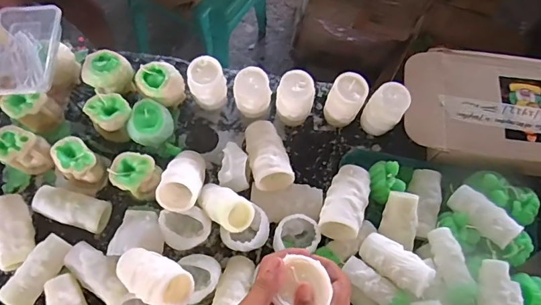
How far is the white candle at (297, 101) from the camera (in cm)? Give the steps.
Edge pixels: (295, 69), (295, 126)
True size ≈ 9.9 cm
Apparent size = 126 − 69 = 57 px
Focal length ≈ 430 px
Depth = focal length × true size ÷ apparent size = 430 × 9.9 ÷ 57 = 74.7 cm
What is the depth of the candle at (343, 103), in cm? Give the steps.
Edge pixels: (358, 74), (332, 126)
True size ≈ 10.1 cm
Apparent size = √((358 − 332)² + (126 − 74)²) = 58 px
Depth = focal length × true size ÷ apparent size = 430 × 10.1 ÷ 58 = 74.9 cm
